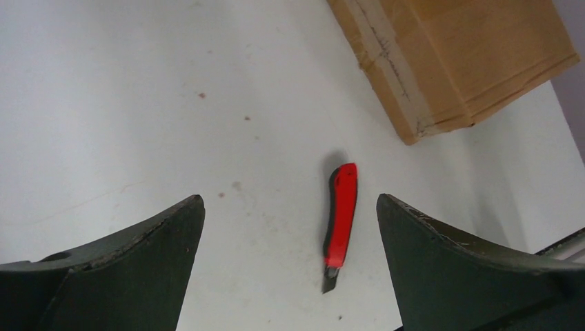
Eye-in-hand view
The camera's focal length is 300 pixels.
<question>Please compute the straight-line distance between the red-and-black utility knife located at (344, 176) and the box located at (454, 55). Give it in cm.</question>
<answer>19.3 cm.</answer>
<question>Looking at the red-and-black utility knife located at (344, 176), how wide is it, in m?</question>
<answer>0.031 m.</answer>
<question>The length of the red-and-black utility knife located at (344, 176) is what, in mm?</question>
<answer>171 mm.</answer>
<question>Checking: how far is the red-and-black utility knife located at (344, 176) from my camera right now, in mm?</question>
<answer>406 mm.</answer>
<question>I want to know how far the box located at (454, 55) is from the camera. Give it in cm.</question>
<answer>33.4 cm.</answer>
